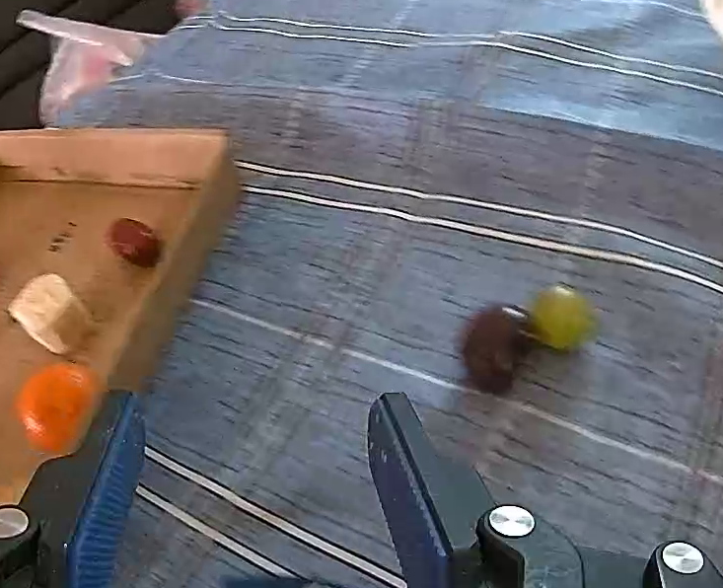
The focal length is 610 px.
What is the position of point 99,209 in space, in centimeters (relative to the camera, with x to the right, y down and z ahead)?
(-14.6, -4.7, 31.6)

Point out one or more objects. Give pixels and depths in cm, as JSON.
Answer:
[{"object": "dark grape", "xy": [496, 351], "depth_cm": 20.0}, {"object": "shallow cardboard box", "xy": [97, 149], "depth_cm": 31.2}, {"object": "green grape", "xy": [562, 317], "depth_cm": 20.5}]

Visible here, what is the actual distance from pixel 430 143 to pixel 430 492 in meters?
0.225

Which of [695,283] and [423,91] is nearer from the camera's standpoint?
[695,283]

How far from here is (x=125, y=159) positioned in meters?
0.311

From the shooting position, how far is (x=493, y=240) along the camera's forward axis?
0.253m

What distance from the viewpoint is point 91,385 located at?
0.701 feet

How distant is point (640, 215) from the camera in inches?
9.55

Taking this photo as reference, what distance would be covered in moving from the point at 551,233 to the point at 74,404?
20.2 cm

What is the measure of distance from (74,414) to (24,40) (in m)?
1.029

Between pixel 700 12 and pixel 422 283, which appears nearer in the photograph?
pixel 422 283

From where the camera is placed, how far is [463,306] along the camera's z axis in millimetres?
236

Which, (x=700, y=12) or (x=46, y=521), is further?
(x=700, y=12)

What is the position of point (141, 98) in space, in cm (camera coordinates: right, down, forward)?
(-14.5, -13.2, 37.4)

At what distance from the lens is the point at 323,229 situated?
0.278m

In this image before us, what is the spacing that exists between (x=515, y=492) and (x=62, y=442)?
163 millimetres

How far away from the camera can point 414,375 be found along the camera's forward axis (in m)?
0.222

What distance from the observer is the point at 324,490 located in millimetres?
200
